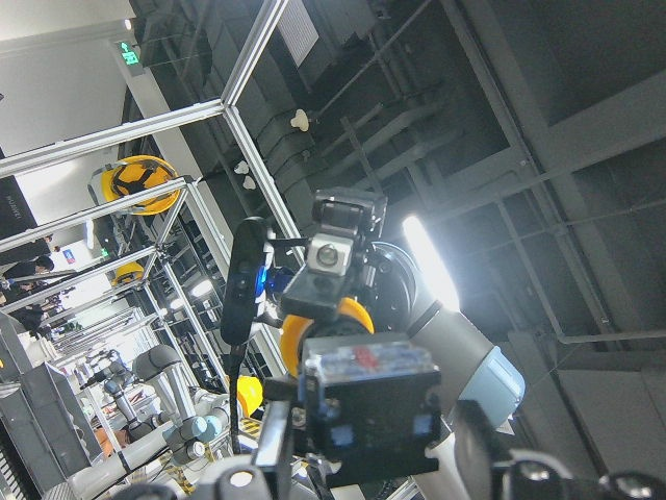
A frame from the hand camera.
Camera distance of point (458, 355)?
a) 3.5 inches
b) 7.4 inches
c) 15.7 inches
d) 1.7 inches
c) 15.7 inches
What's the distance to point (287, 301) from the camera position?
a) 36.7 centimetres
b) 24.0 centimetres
b) 24.0 centimetres
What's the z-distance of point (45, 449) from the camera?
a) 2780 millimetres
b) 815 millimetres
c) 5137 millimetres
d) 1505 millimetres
d) 1505 millimetres
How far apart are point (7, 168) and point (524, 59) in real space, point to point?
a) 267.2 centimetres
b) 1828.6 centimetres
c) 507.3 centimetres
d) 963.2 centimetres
a) 267.2 centimetres
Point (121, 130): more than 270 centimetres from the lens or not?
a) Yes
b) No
b) No
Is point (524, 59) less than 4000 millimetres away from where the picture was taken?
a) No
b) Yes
b) Yes
